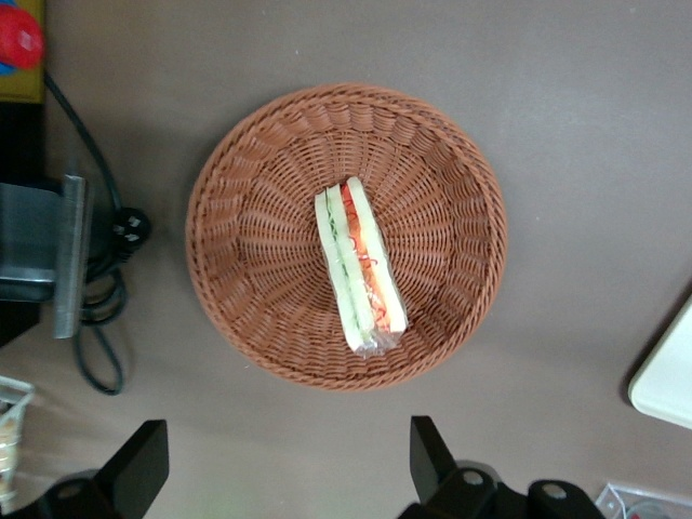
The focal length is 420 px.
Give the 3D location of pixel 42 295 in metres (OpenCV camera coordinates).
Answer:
(-0.278, 0.028, 0.378)

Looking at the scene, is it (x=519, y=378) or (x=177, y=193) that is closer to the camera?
(x=177, y=193)

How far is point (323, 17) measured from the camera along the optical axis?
0.364m

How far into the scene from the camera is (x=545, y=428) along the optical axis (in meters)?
0.516

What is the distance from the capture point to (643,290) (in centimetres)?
45.5

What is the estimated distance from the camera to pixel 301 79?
379mm

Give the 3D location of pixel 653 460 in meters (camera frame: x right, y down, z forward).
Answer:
(0.390, 0.250, 0.535)

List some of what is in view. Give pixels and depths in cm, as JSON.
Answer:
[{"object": "round reddish-brown basket", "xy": [233, 227], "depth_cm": 41.1}]

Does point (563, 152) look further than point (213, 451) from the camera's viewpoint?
No

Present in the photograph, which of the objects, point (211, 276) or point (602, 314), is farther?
point (602, 314)

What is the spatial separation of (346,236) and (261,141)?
112mm

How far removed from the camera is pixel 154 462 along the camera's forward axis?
13.3 cm

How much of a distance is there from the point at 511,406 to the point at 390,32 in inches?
16.94

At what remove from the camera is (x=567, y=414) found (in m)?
0.510

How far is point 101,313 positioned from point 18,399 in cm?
14.9

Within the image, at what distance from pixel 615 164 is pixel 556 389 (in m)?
0.263

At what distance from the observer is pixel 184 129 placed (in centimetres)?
39.3

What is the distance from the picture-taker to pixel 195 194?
361 millimetres
